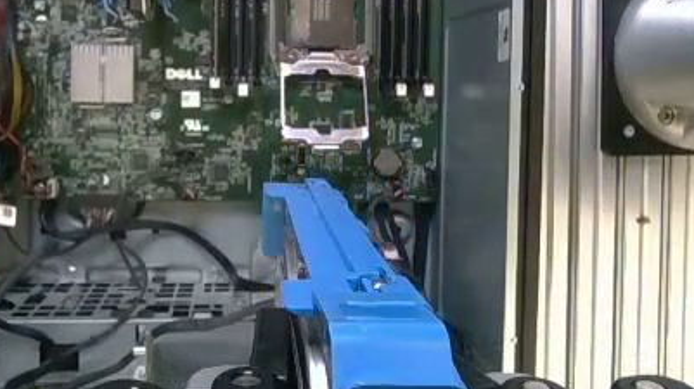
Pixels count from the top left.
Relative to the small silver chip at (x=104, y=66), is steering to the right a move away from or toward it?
away from
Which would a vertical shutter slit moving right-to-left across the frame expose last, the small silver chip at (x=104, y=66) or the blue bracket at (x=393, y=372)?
the small silver chip
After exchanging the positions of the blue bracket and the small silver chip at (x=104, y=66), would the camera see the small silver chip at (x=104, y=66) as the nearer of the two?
yes
